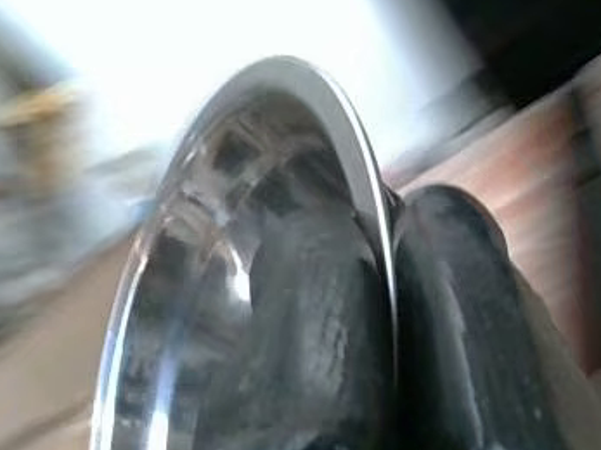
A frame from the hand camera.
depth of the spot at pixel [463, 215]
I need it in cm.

About 8.3 cm

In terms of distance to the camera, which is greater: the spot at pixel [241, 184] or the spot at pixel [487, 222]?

The spot at pixel [241, 184]

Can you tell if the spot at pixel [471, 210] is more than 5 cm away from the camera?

Yes

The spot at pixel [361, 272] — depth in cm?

About 7.3 cm

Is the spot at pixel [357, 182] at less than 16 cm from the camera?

Yes

